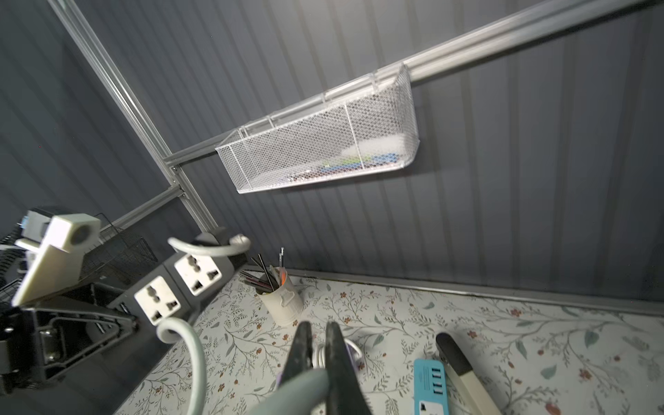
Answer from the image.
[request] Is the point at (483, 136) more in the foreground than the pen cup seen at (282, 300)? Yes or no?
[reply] yes
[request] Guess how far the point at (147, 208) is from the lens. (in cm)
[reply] around 75.2 cm
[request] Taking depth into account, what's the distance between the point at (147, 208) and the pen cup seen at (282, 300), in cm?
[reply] around 53.4 cm
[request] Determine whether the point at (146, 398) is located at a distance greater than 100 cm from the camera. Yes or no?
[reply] no
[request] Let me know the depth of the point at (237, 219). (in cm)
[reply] around 84.1 cm
